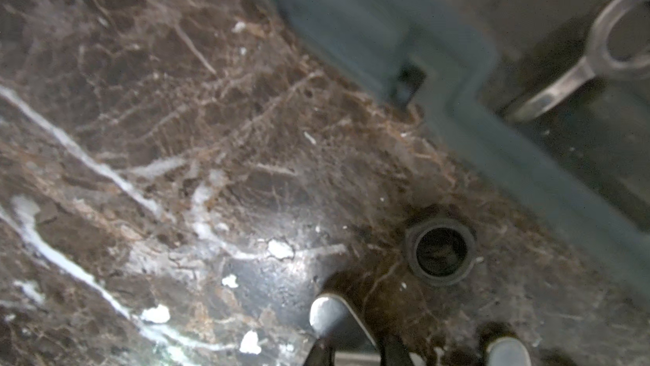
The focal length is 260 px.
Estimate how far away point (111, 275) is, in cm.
10.3
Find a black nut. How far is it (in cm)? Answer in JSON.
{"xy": [440, 239], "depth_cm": 8.2}
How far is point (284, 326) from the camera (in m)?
0.101
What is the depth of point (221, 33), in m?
0.082
